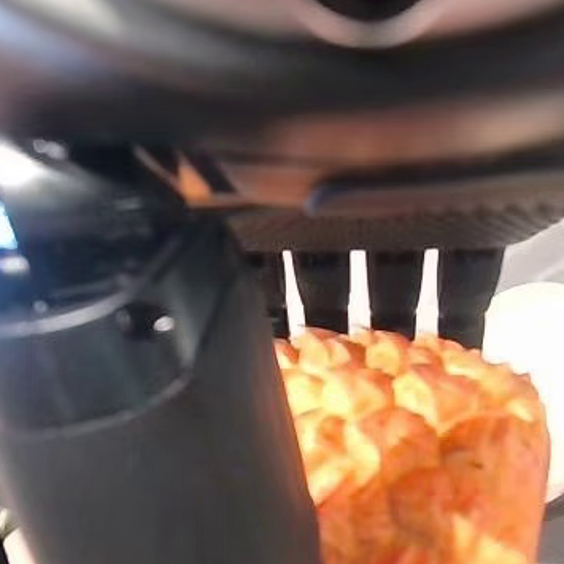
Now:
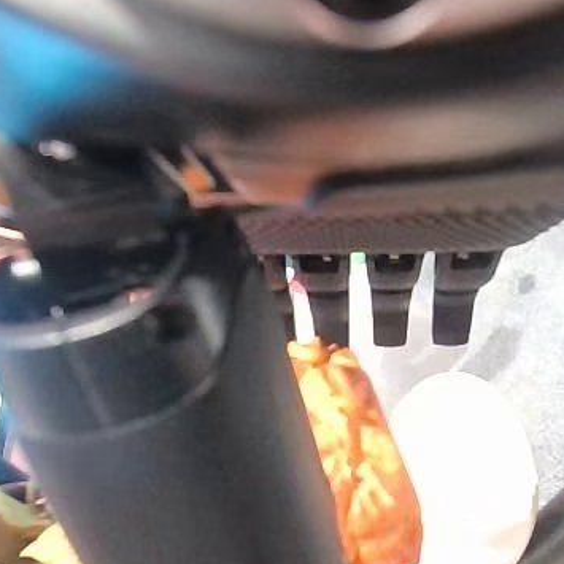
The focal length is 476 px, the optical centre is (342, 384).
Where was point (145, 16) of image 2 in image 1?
on the gripper
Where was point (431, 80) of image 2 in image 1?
on the gripper
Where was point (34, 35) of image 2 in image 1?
on the gripper
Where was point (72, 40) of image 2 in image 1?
on the gripper
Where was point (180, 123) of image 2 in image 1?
on the gripper
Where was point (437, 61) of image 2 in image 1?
on the gripper
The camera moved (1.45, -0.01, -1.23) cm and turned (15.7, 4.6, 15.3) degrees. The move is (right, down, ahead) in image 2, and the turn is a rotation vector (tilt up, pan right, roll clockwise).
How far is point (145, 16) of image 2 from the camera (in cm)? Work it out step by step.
Match in image 1: it moves with the camera, so can't triangulate
Depth ≈ 3.8 cm
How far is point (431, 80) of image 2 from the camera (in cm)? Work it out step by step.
Match in image 1: it moves with the camera, so can't triangulate
Depth ≈ 4.2 cm
